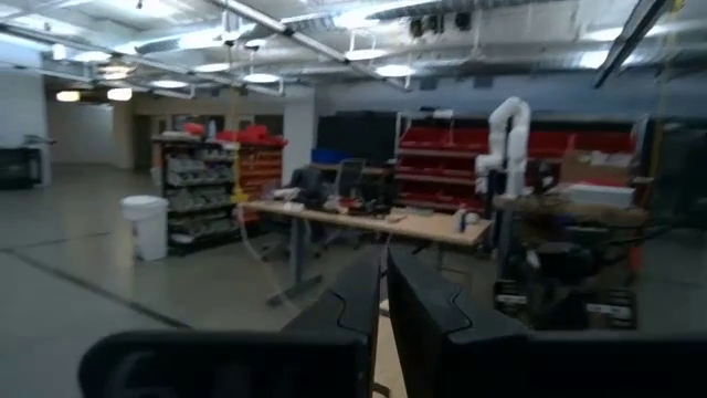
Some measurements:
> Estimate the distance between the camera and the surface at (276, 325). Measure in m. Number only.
2.71
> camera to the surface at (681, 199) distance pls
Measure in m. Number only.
4.22
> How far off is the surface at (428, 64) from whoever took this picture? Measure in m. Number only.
5.38
